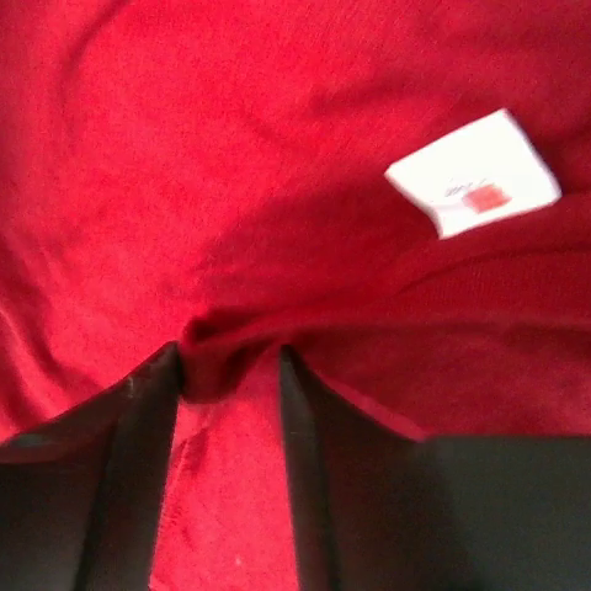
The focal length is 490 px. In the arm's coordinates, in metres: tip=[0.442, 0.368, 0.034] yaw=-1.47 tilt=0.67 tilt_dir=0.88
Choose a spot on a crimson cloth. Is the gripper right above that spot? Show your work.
Crimson cloth: pixel (212, 185)
Where the gripper would land: (228, 354)
Offset right in the picture ≈ -0.007 m
Offset up in the picture ≈ 0.050 m
Picture right, in the arm's axes = (cos(yaw), sin(yaw)) = (cos(-1.47), sin(-1.47)) = (0.101, -0.995)
Picture up, in the arm's axes = (-sin(yaw), cos(yaw)) = (0.995, 0.101)
Move = offset right × picture right + offset up × picture up = -0.007 × (0.101, -0.995) + 0.050 × (0.995, 0.101) = (0.049, 0.012) m
Goal = tip + move = (0.442, 0.368) + (0.049, 0.012) = (0.491, 0.380) m
Distance to move = √(0.049² + 0.012²) = 0.050 m
Lined up (within 0.02 m)? 0.050 ≥ 0.02, so no
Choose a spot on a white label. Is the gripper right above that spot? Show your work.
White label: pixel (473, 172)
Where the gripper would land: (228, 354)
Offset right in the picture ≈ 0.058 m
Offset up in the picture ≈ 0.058 m
Picture right, in the arm's axes = (cos(yaw), sin(yaw)) = (cos(-1.47), sin(-1.47)) = (0.101, -0.995)
Picture up, in the arm's axes = (-sin(yaw), cos(yaw)) = (0.995, 0.101)
Move = offset right × picture right + offset up × picture up = 0.058 × (0.101, -0.995) + 0.058 × (0.995, 0.101) = (0.064, -0.052) m
Goal = tip + move = (0.442, 0.368) + (0.064, -0.052) = (0.506, 0.316) m
Distance to move = √(0.064² + (-0.052)²) = 0.082 m
Lined up (within 0.02 m)? 0.082 ≥ 0.02, so no
